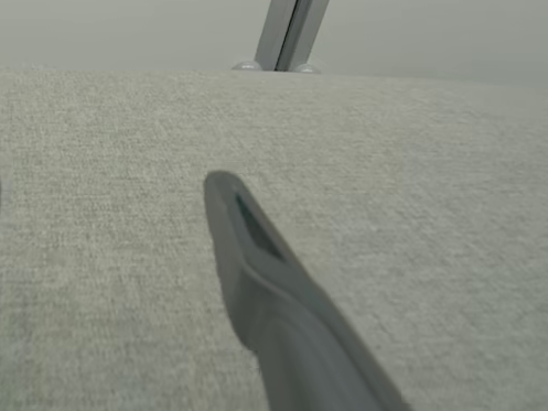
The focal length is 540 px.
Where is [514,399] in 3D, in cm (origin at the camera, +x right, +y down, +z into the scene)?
(5.2, 4.3, 14.4)

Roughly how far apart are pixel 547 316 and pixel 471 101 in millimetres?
162

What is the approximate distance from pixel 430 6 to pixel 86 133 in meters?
0.548

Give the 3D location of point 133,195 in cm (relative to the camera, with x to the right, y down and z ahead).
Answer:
(-4.3, -0.3, 16.9)

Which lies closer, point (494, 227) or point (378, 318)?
point (378, 318)

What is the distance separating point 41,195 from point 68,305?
0.151ft

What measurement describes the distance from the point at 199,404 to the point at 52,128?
0.399ft

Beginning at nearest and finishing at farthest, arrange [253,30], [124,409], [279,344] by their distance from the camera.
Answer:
[279,344] → [124,409] → [253,30]

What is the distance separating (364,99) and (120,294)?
18.7 cm

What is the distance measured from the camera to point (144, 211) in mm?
163

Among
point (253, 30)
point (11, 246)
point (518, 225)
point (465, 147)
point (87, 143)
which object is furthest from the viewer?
point (253, 30)

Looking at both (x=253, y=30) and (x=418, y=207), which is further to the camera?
(x=253, y=30)

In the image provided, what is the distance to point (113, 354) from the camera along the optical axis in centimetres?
12.0

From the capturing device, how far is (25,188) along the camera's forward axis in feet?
0.516

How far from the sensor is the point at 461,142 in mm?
257

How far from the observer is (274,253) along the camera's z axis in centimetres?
8.7

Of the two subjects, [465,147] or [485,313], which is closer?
[485,313]

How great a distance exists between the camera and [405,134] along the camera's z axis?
251mm

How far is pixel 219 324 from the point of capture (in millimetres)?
135

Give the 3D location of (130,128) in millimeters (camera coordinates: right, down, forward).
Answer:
(-55, -30, 206)

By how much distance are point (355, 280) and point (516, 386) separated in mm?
41

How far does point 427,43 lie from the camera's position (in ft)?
2.238

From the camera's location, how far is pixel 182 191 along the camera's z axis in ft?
0.580
